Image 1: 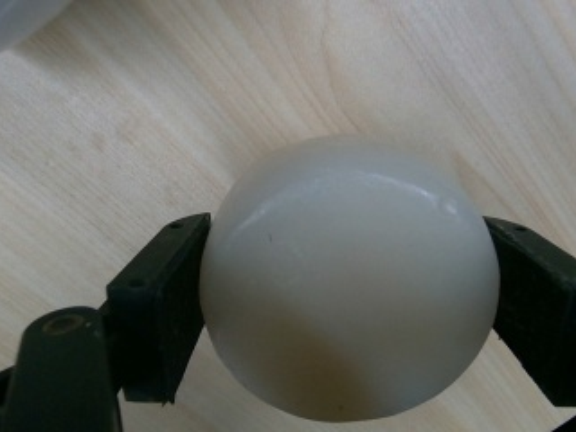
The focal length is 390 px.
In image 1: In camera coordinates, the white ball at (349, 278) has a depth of 7.7 centimeters.
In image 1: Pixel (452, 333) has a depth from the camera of 8.1 centimeters.
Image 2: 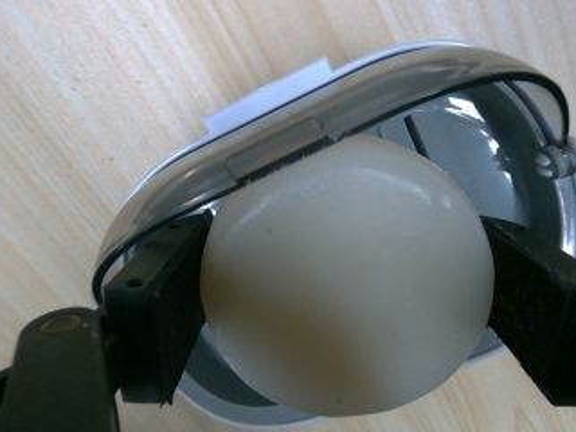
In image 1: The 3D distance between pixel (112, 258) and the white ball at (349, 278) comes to 10.6 centimeters.
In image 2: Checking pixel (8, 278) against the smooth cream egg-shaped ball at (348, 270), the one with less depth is the smooth cream egg-shaped ball at (348, 270).
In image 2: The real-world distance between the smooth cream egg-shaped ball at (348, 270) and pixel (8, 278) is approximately 15.2 centimeters.
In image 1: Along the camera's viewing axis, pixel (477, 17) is 12.5 centimeters out.
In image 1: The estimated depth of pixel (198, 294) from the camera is 8.7 centimeters.
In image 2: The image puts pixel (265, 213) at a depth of 7.6 centimeters.
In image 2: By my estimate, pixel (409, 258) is 7.7 centimeters from the camera.
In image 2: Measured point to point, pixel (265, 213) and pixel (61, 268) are 12.3 centimeters apart.
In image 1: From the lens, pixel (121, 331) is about 7.0 centimeters away.
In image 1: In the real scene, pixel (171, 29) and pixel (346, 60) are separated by 5.6 centimeters, point to point.
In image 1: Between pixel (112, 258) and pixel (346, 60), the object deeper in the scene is pixel (112, 258).
